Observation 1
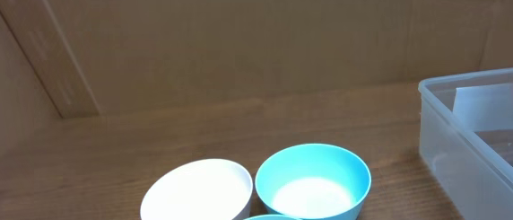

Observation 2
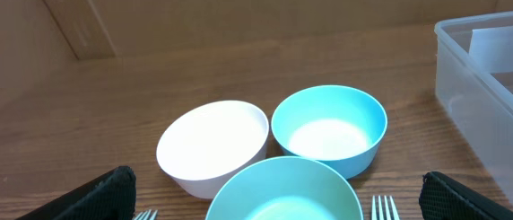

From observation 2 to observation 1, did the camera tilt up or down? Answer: up
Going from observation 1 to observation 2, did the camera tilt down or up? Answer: down
